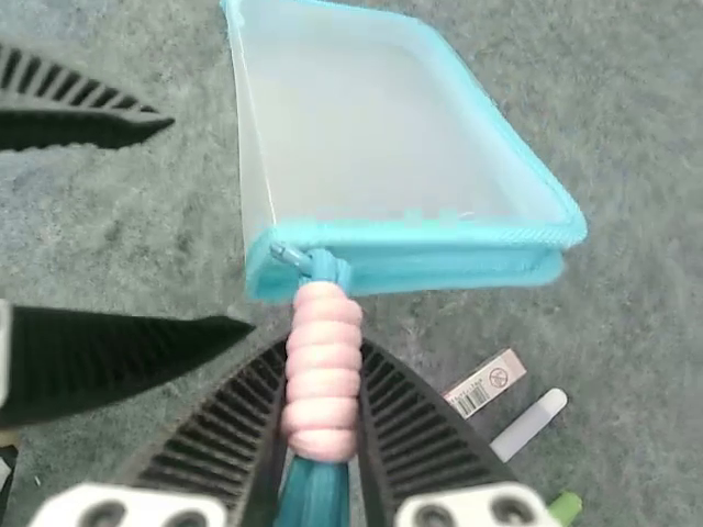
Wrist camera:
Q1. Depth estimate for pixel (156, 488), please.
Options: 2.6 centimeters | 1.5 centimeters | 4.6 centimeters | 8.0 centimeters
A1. 8.0 centimeters

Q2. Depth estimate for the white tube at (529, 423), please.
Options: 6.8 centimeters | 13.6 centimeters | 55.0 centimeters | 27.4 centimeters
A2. 27.4 centimeters

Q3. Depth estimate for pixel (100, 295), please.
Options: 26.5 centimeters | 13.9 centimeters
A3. 26.5 centimeters

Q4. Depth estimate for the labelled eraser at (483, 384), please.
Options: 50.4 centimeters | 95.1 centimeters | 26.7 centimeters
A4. 26.7 centimeters

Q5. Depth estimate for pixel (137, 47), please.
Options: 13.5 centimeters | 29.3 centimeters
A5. 29.3 centimeters

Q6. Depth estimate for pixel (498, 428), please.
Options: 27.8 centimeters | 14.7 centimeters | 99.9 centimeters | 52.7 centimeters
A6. 27.8 centimeters

